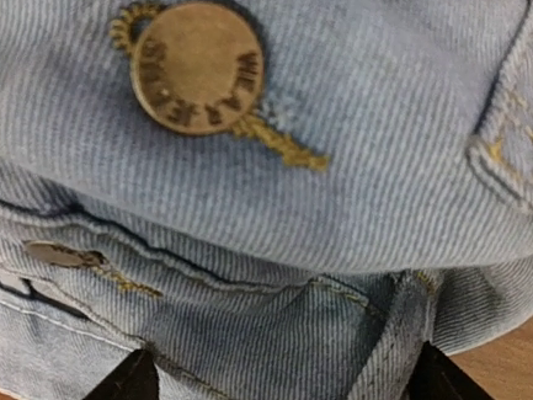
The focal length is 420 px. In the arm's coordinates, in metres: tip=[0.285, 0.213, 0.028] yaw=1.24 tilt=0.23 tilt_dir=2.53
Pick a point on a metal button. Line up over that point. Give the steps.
Metal button: at (196, 68)
Going straight down, the gripper lands at: (284, 374)
Error right in the picture ≈ -0.012 m
Error up in the picture ≈ 0.072 m
Picture right, in the arm's axes = (cos(yaw), sin(yaw)) = (cos(1.24), sin(1.24)) = (0.325, 0.946)
Picture up, in the arm's axes = (-sin(yaw), cos(yaw)) = (-0.946, 0.325)
Move = error right · picture right + error up · picture up = -0.012 · (0.325, 0.946) + 0.072 · (-0.946, 0.325) = (-0.072, 0.012) m
Goal = tip + move = (0.285, 0.213) + (-0.072, 0.012) = (0.213, 0.225) m
Length of the move = √((-0.072)² + 0.012²) = 0.073 m
Lined up already (within 0.02 m)? 0.073 ≥ 0.02, so no
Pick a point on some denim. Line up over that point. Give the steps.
Denim: at (481, 105)
Going straight down, the gripper lands at: (284, 374)
Error right in the picture ≈ 0.031 m
Error up in the picture ≈ 0.066 m
Picture right, in the arm's axes = (cos(yaw), sin(yaw)) = (cos(1.24), sin(1.24)) = (0.325, 0.946)
Picture up, in the arm's axes = (-sin(yaw), cos(yaw)) = (-0.946, 0.325)
Move = error right · picture right + error up · picture up = 0.031 · (0.325, 0.946) + 0.066 · (-0.946, 0.325) = (-0.052, 0.051) m
Goal = tip + move = (0.285, 0.213) + (-0.052, 0.051) = (0.233, 0.264) m
Length of the move = √((-0.052)² + 0.051²) = 0.073 m
Lined up already (within 0.02 m)? 0.073 ≥ 0.02, so no
